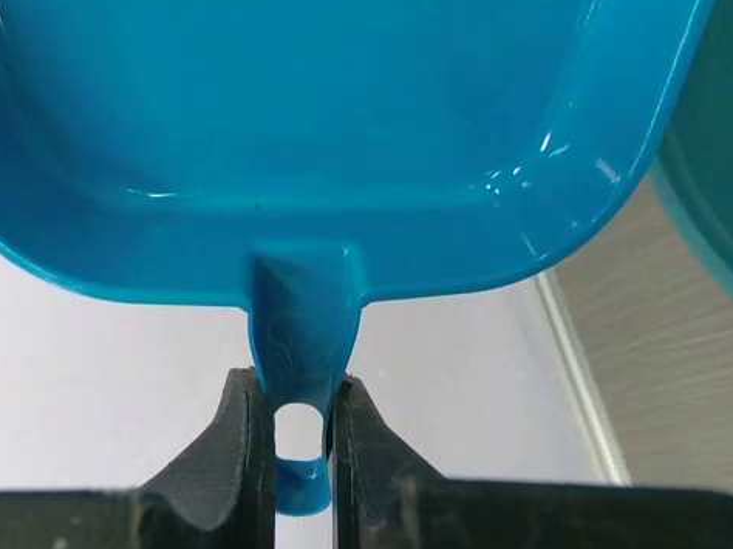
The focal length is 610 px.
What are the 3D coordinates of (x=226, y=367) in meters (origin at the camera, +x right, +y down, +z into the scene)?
(-0.108, 0.072, 0.459)

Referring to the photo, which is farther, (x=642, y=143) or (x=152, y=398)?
(x=152, y=398)

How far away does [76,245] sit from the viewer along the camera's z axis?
0.338ft

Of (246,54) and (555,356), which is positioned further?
(555,356)

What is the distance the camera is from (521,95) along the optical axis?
0.11m

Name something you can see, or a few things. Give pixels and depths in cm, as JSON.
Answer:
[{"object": "pan", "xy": [285, 90], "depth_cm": 10.7}]

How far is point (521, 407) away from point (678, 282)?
186 millimetres

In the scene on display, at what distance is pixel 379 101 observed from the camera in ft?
0.36

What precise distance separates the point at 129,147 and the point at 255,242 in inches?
1.13

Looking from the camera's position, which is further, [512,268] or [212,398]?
[212,398]

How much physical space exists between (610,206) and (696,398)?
439 millimetres

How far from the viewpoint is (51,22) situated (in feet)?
0.32

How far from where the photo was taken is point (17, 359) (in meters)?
0.39

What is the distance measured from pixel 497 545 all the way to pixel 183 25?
0.09 meters

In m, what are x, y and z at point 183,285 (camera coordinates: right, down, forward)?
(-0.032, 0.002, 0.105)

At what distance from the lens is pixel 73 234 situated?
0.341 feet

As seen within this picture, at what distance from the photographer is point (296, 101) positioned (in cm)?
10.8

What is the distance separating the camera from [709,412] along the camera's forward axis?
0.47m
